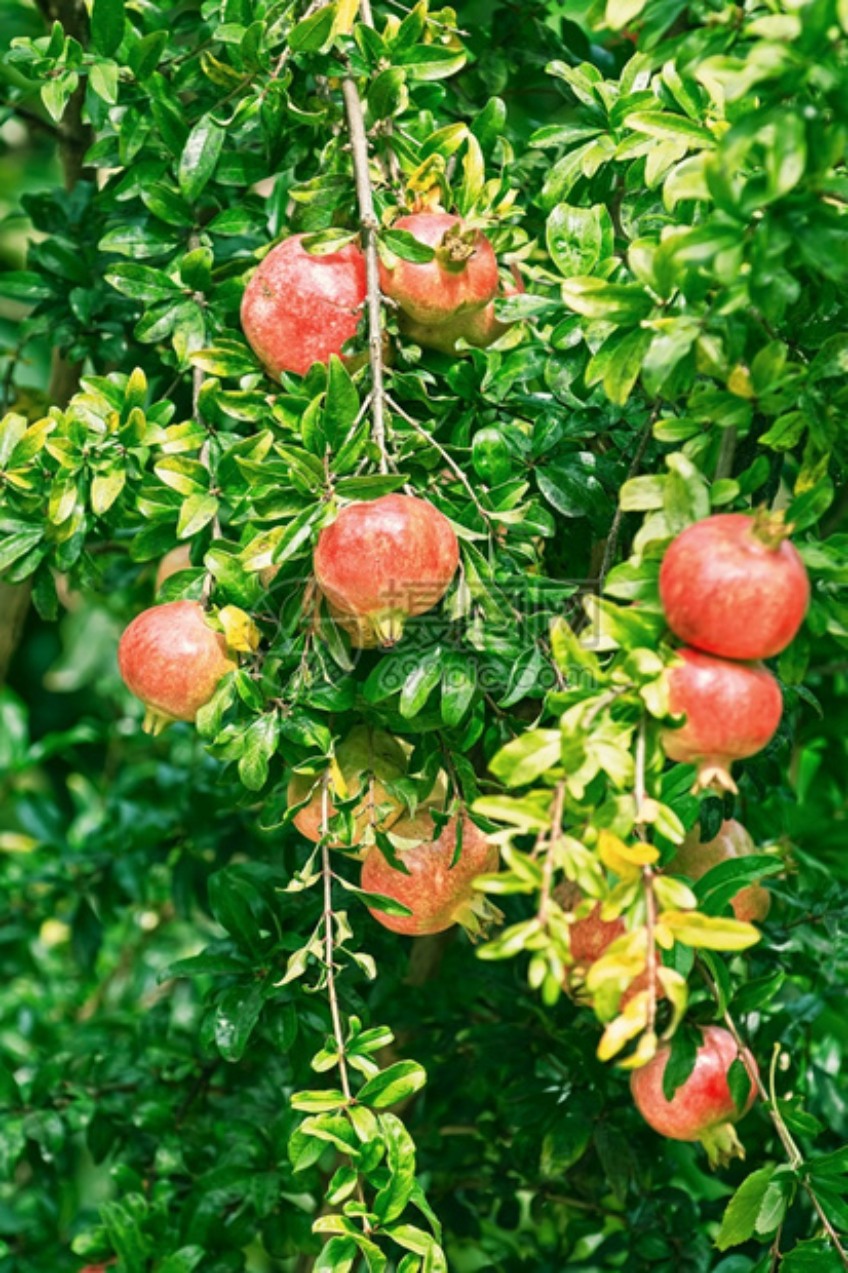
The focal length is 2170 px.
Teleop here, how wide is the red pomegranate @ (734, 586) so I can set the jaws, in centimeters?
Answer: Close to 8.0 cm.
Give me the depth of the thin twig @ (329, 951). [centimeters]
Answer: It's 131.3 cm away.
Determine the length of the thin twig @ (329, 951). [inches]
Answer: 11.0 in, roughly.
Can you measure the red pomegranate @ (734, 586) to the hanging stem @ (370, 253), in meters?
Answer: About 0.354 m, straight-line.
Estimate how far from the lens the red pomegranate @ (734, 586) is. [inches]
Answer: Close to 44.4 in.
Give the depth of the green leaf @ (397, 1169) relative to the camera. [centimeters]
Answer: It's roughly 129.3 cm from the lens.
